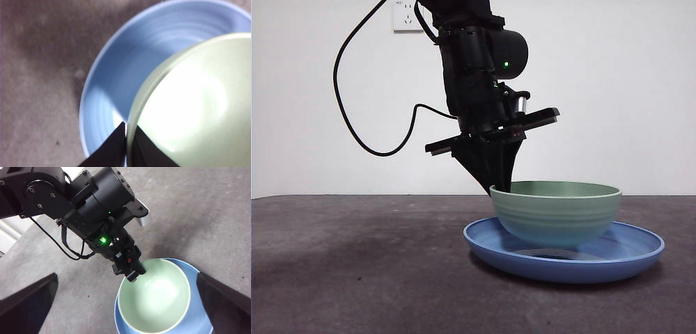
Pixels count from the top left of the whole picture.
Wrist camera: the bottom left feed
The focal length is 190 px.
Operator: What side-to-side motion aligns the claw with the bowl at x=154, y=301?
Robot: Right 5.7 cm.
Operator: I'd like to know the vertical offset, gripper frame, from my fingers' line to the bowl at x=154, y=301.
Robot: Down 20.0 cm.
Operator: Still short of the bowl at x=154, y=301 after the jaws advance 50 cm straight ahead? Answer yes or no.
Robot: No.
